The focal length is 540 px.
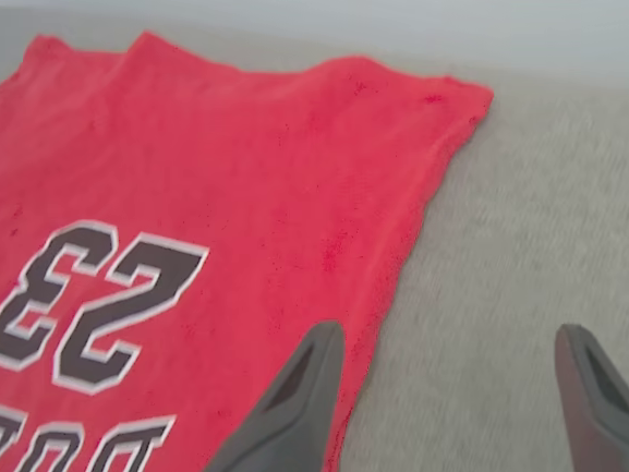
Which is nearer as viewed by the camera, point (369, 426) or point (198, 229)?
point (369, 426)

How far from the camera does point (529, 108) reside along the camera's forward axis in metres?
0.31

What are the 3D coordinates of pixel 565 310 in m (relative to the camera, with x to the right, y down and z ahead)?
(0.112, 0.034, 0.226)

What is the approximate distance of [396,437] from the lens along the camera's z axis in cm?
22.0

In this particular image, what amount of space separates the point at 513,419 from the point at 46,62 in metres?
0.41

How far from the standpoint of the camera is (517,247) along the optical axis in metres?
0.25

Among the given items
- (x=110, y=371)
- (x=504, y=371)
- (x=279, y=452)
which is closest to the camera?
(x=279, y=452)

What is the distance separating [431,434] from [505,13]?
364mm

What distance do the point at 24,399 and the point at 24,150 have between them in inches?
7.03

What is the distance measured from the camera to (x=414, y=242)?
27.0 cm

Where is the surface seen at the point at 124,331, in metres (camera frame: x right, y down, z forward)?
(-0.090, 0.047, 0.288)

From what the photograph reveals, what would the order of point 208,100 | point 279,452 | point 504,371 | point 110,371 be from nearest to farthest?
point 279,452, point 504,371, point 110,371, point 208,100

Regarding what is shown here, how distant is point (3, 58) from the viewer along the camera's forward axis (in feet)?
1.66

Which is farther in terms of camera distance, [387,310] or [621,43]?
[621,43]

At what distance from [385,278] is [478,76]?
6.64 inches

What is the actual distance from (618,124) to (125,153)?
11.90 inches

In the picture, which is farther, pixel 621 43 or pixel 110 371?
pixel 621 43

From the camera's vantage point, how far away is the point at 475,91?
1.048ft

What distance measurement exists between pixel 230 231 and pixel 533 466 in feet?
0.63

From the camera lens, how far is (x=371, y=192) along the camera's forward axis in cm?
29.3

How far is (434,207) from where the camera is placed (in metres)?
0.28

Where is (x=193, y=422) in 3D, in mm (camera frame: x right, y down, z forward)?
(-51, 82, 251)

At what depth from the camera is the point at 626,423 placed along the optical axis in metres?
0.07
